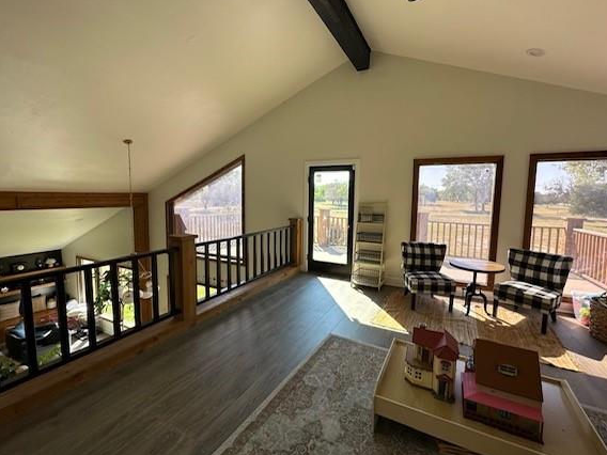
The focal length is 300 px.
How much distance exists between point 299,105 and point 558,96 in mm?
3356

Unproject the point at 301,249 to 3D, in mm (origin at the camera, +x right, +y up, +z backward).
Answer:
(-25, -366, -5045)

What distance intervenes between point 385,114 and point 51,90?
12.7 feet

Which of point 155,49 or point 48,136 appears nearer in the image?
point 155,49

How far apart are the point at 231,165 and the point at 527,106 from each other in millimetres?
4489

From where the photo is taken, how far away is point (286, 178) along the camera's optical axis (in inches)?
198

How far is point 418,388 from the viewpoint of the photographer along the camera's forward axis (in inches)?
68.6

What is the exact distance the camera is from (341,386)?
2102mm

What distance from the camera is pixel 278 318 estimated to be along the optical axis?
126 inches

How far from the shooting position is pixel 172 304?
2922mm

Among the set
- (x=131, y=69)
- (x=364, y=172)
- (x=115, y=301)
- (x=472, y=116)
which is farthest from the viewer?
(x=364, y=172)

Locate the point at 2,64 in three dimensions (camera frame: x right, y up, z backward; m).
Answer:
(-2.46, 1.34, -2.41)

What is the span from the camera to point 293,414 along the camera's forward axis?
6.03 ft

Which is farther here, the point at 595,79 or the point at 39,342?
the point at 39,342

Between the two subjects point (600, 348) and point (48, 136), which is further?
point (48, 136)

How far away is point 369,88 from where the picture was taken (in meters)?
4.28

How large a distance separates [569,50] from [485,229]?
2070 mm

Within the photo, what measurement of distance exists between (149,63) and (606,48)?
4079 millimetres

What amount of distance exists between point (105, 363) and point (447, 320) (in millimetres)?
3175

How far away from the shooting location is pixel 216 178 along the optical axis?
5.74m

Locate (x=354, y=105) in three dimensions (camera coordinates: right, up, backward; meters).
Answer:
(0.77, 1.85, -4.41)

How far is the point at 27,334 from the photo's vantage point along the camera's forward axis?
6.38 ft

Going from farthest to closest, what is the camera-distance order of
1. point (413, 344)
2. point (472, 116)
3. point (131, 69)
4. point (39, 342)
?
point (39, 342)
point (472, 116)
point (131, 69)
point (413, 344)
